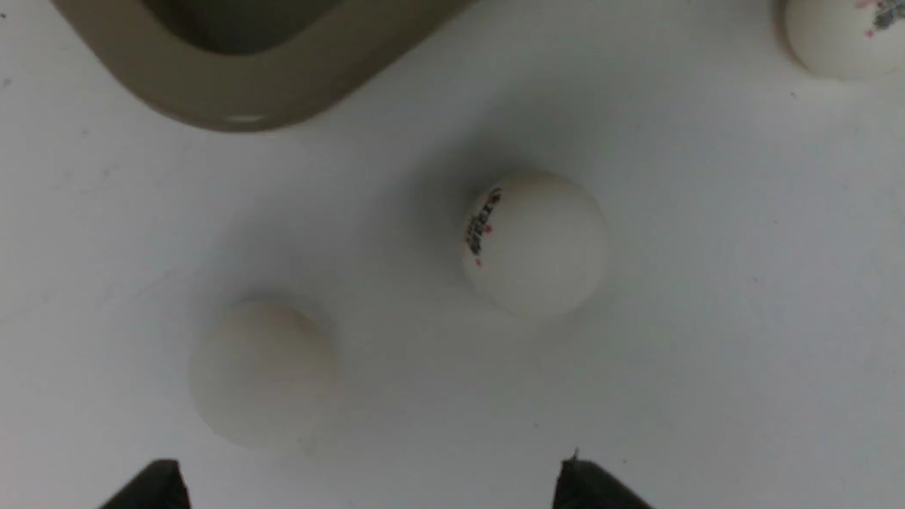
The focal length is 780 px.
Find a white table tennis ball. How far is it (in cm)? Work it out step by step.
Pixel: (537, 245)
Edge pixels: (476, 204), (598, 286)
Apparent span = √((598 - 476)² + (286 - 204)²) = 147 px
Physical span ≈ 3.9 cm
Depth = focal length × physical span / apparent span = 780 × 3.9 / 147 = 20.7 cm
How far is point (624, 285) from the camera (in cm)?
24.0
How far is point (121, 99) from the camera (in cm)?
25.1
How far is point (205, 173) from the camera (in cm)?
24.5
